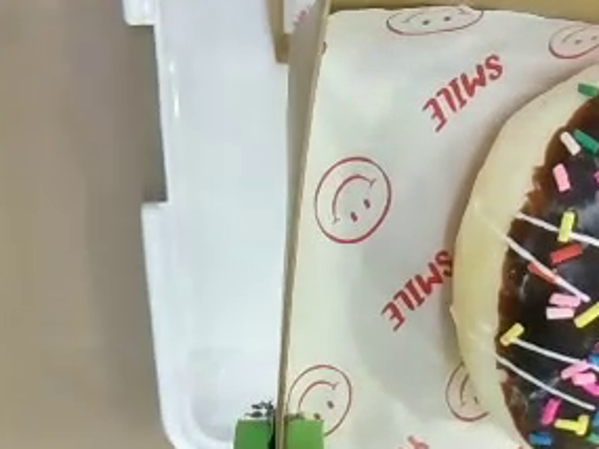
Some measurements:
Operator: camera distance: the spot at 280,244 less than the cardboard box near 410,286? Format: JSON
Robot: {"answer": false}
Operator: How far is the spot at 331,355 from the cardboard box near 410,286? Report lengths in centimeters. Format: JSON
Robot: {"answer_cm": 2.7}
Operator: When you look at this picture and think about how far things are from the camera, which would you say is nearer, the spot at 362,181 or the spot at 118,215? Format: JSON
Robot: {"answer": "spot at 362,181"}
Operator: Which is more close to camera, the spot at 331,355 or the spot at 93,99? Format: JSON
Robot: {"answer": "spot at 331,355"}
